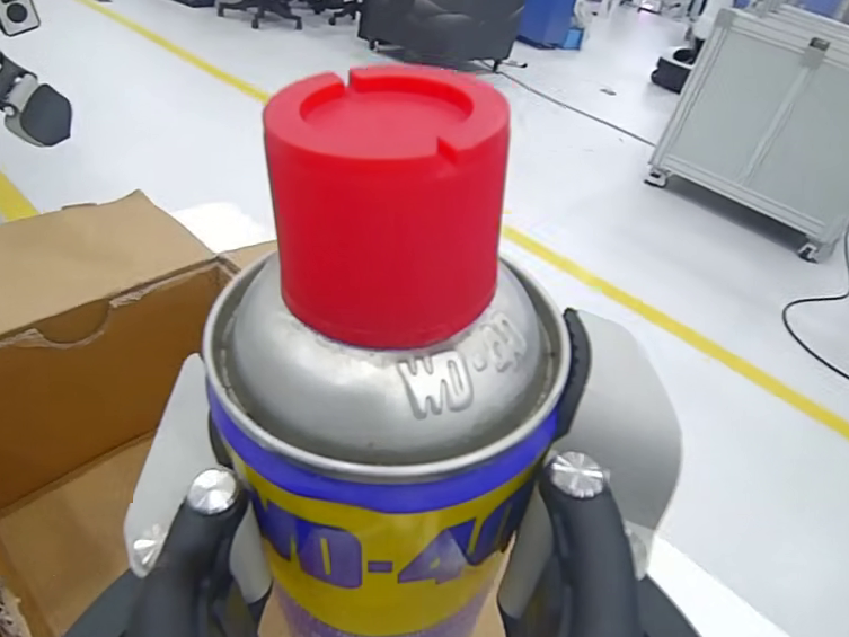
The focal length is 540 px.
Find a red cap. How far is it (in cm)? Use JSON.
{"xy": [389, 167], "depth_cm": 6.2}
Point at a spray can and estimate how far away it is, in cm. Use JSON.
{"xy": [383, 370], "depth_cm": 7.6}
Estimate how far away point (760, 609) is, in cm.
113.9
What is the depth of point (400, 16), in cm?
356.7
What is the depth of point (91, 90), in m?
2.46
